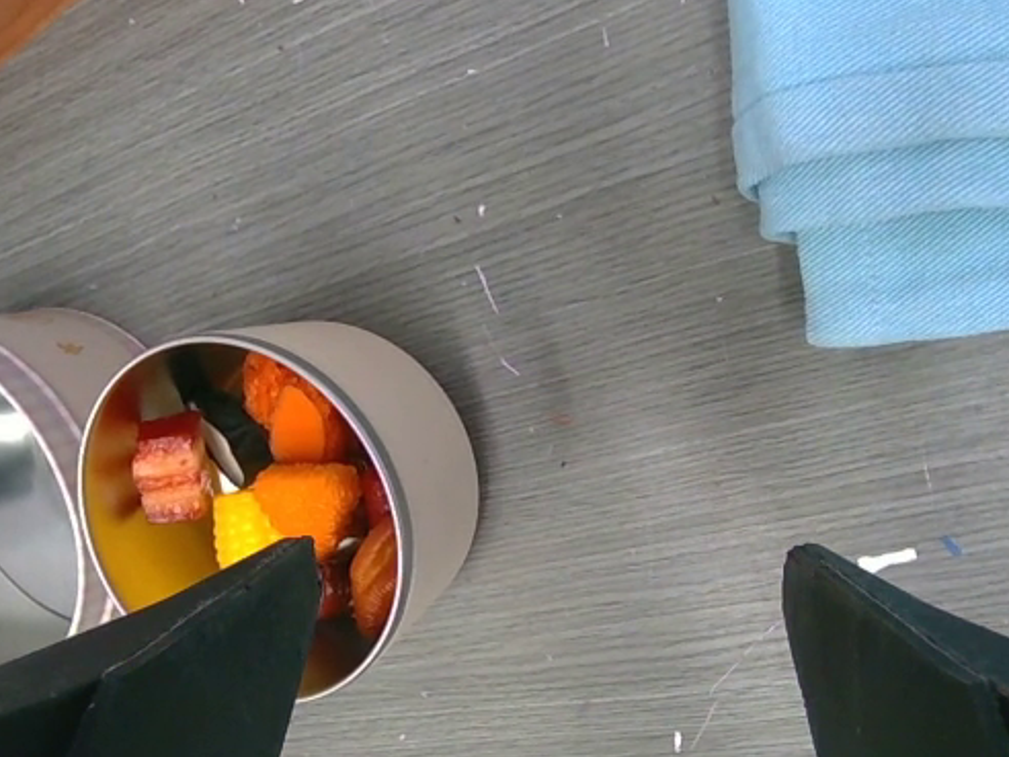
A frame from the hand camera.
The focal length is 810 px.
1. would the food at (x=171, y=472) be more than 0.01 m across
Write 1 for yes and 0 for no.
1
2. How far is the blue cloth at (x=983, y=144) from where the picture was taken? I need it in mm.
The depth of the blue cloth at (x=983, y=144) is 177 mm.
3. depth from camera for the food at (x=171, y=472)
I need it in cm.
Seen from the camera, the food at (x=171, y=472) lies at a depth of 25.6 cm.
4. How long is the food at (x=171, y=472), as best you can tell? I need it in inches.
The longest visible dimension of the food at (x=171, y=472) is 1.3 in.
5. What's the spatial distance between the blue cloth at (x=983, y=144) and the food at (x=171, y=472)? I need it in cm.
distance from the blue cloth at (x=983, y=144) to the food at (x=171, y=472) is roughly 24.3 cm
